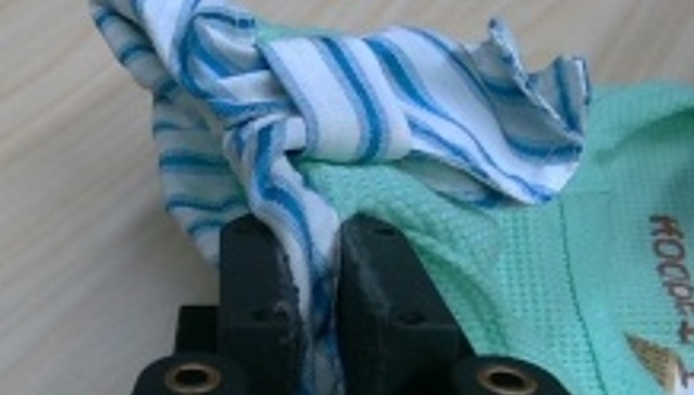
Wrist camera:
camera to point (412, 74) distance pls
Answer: 111 mm
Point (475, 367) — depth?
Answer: 75 mm
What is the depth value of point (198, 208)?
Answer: 135 mm
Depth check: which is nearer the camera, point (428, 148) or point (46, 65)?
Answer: Point (428, 148)
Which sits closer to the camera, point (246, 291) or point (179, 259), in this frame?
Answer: Point (246, 291)
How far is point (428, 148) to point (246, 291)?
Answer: 39 mm
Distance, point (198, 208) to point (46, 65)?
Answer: 131 mm
